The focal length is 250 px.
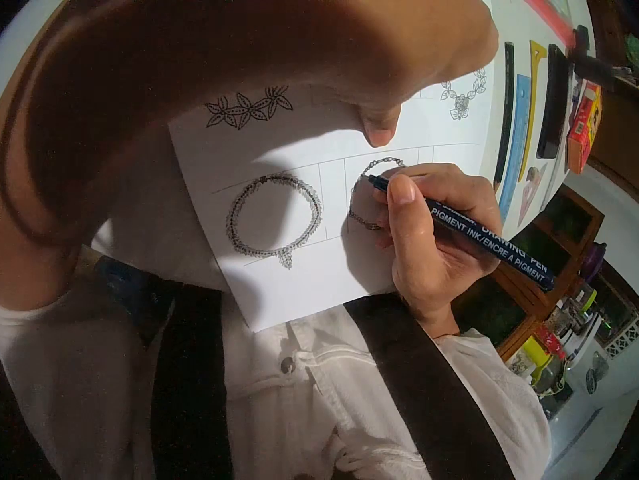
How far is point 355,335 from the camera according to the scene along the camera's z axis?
0.21m

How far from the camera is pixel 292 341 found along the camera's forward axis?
0.695ft

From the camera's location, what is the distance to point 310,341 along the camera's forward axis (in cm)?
19.7

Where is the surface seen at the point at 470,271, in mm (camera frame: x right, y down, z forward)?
(90, 19, 126)

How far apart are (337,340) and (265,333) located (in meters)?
0.07

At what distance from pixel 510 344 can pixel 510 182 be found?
2.196 ft

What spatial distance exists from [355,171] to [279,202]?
0.05m

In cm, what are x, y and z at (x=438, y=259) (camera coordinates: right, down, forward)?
(6.9, 1.2, 13.1)

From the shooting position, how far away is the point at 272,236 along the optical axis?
0.15 m

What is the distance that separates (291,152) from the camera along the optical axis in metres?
0.12

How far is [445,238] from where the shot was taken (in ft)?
0.44

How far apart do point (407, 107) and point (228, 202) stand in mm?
122

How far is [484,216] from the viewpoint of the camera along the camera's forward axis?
10.7cm

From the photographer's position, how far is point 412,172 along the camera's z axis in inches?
5.23

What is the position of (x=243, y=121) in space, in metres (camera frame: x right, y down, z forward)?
(-0.037, -0.057, 0.105)

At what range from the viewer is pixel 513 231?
295 millimetres
